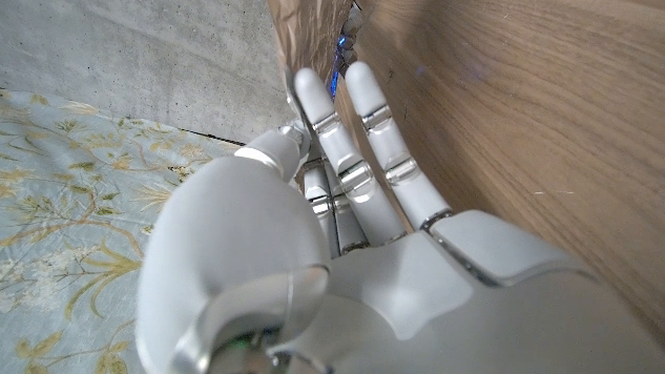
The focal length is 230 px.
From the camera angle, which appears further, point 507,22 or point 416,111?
point 416,111

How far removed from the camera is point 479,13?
29.1 cm

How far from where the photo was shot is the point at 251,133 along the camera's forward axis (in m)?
1.024

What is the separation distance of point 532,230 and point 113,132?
0.984 meters

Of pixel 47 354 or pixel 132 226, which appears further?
pixel 132 226

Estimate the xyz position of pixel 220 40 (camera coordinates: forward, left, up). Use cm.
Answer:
(78.9, 38.1, 45.5)

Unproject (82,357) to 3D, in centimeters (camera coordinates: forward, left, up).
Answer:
(31.1, 34.9, -21.9)

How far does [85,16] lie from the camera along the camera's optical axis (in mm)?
705

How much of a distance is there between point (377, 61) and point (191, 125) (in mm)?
824

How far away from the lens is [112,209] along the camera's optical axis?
1.635 feet

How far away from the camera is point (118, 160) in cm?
62.1

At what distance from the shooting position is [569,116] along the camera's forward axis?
7.41 inches

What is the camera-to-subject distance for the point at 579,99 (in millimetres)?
186

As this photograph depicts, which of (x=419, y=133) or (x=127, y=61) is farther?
(x=127, y=61)

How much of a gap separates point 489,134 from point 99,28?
1102 mm

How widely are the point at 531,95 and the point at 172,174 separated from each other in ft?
2.588

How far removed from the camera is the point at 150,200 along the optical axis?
56.5 cm

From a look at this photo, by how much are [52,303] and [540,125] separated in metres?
0.650

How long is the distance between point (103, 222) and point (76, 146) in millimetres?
285

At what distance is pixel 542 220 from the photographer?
18.8cm

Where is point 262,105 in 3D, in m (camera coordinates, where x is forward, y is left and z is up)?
(0.952, 0.288, 0.304)

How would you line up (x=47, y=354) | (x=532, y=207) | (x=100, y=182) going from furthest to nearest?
(x=100, y=182)
(x=47, y=354)
(x=532, y=207)

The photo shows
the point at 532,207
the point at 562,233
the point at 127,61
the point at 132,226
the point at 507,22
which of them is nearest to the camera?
the point at 562,233
